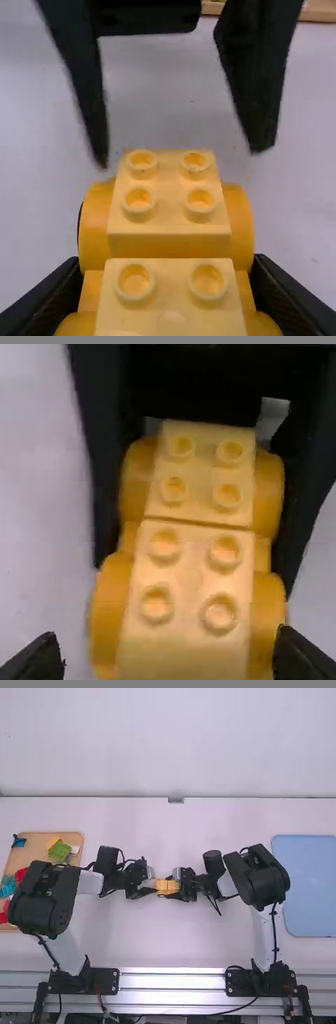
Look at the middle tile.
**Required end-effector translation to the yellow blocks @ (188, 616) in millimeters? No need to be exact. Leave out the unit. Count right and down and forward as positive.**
6, -2, 11

